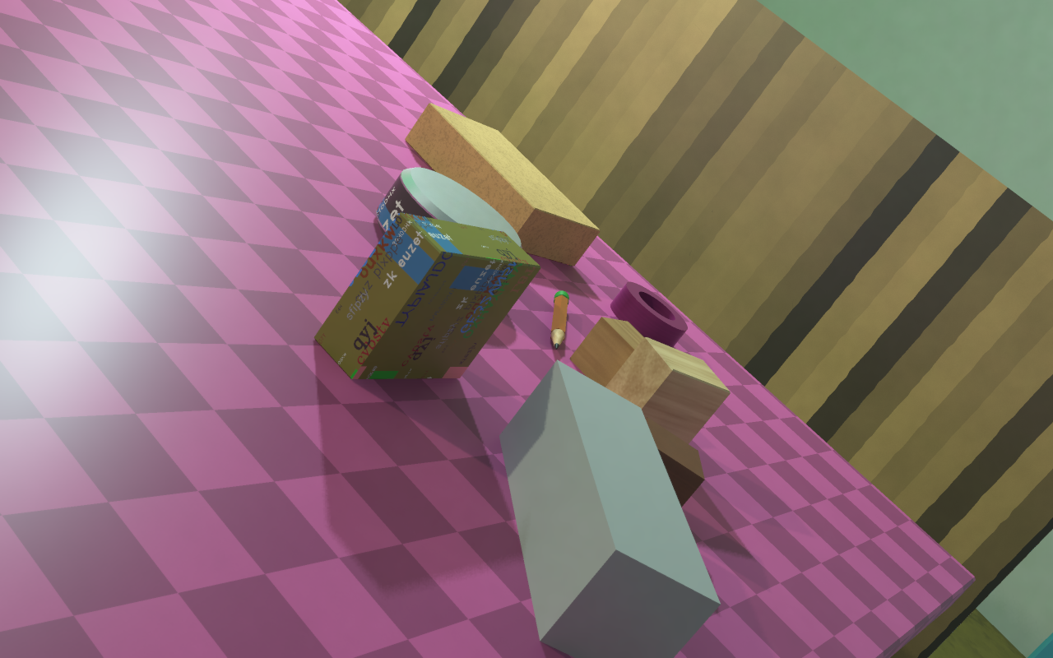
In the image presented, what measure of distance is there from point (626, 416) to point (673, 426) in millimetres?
139

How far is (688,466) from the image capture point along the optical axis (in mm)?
614

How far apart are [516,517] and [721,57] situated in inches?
33.39

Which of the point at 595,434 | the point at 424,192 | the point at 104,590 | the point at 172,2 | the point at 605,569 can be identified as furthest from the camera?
the point at 172,2

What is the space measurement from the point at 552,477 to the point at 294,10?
652 mm

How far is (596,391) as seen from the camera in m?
0.57

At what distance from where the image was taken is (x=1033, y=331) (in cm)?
112.7

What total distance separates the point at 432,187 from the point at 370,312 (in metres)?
0.20

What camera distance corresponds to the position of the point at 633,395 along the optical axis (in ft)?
2.26

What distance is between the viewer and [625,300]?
34.62 inches

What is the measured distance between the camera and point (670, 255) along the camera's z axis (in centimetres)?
129.8

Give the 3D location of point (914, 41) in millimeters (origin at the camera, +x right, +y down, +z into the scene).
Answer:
(1138, -843, 3725)

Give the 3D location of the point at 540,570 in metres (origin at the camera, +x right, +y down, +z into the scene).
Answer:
(0.005, 0.093, 0.489)

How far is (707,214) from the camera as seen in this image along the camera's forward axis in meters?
1.28

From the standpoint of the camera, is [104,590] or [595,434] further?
[595,434]

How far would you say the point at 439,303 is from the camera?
55.0 cm

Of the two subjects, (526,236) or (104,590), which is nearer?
(104,590)
